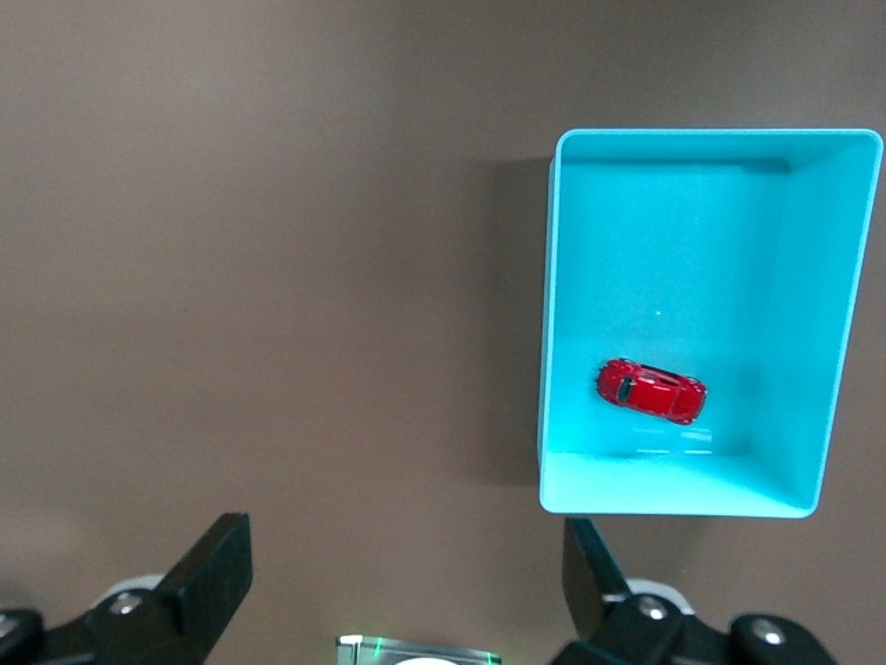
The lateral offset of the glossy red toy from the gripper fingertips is 0.187 m to the right.
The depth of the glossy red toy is 0.506 m.
